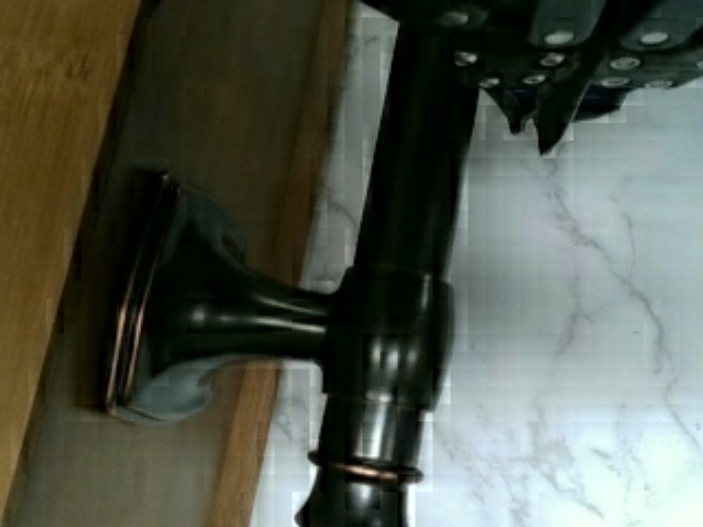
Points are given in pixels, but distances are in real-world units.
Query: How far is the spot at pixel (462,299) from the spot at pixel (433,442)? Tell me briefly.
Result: Roughly 46 millimetres.
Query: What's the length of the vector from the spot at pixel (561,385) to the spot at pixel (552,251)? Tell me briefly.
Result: I get 43 millimetres.
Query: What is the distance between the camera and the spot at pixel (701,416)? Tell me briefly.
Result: It's 201 millimetres away.
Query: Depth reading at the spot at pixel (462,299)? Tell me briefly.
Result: 221 millimetres.
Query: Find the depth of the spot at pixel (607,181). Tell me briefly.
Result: I'd estimate 221 millimetres.
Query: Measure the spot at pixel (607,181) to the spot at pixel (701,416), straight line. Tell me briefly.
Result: It comes to 80 millimetres.
